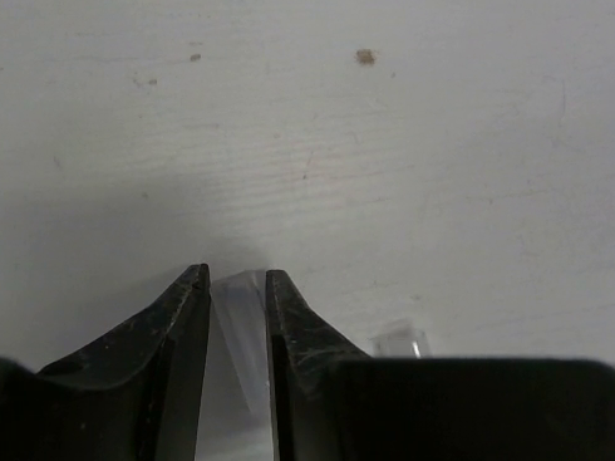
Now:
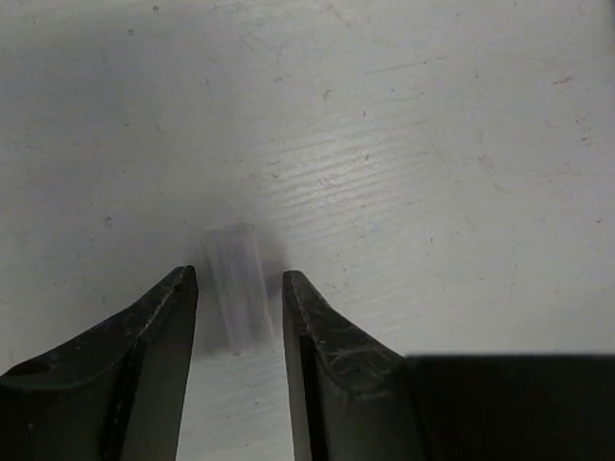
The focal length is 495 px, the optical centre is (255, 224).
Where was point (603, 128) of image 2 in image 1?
out of view
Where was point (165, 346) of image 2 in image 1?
on the gripper
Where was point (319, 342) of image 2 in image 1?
on the gripper
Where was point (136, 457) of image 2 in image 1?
on the gripper
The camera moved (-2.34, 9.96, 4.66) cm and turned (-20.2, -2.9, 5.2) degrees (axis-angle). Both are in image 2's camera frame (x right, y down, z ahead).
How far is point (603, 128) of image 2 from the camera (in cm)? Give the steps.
Match in image 1: out of view, so can't triangulate
Depth by eye ≈ 15.5 cm
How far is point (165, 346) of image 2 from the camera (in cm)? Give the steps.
Match in image 1: it moves with the camera, so can't triangulate
Depth by eye ≈ 9.3 cm
